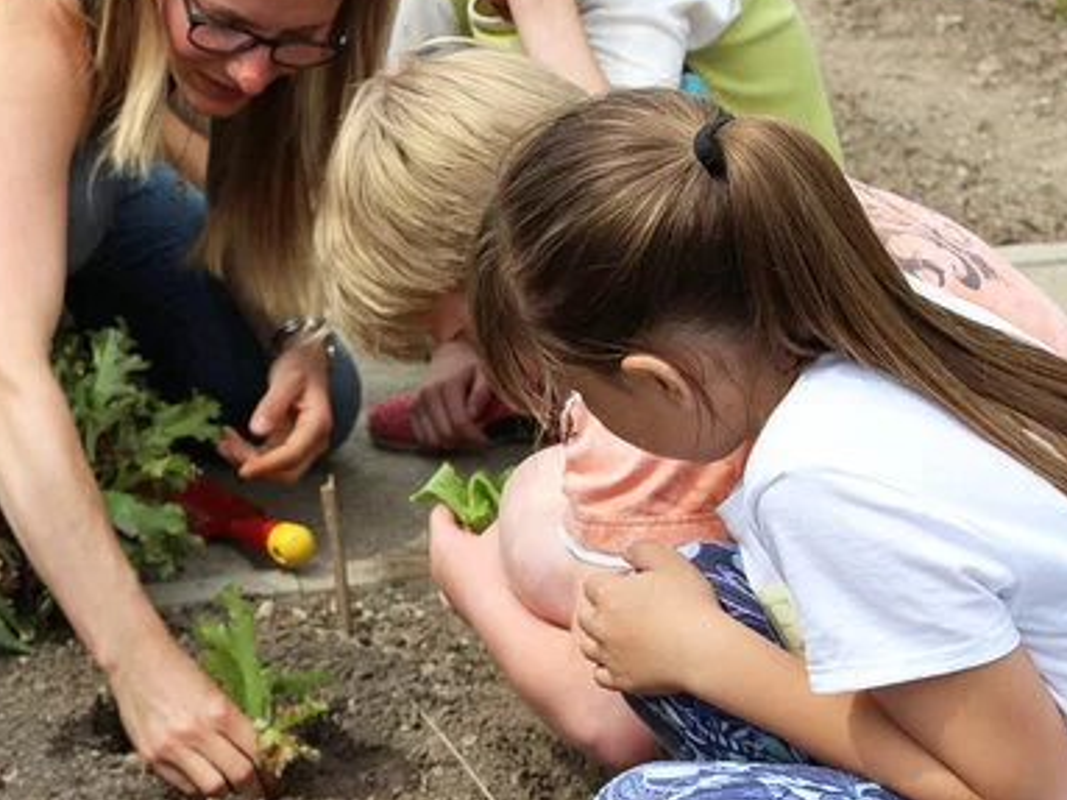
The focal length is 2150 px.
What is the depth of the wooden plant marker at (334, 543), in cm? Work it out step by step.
Edges: (326, 474), (347, 635)
True span across the line of sight ≈ 24.8 cm
Span in pixels = √((347 − 326)² + (635 − 474)²) = 162 px
Distance = focal length × true span ÷ span in pixels = 2150 × 24.8 ÷ 162 = 329.1 cm
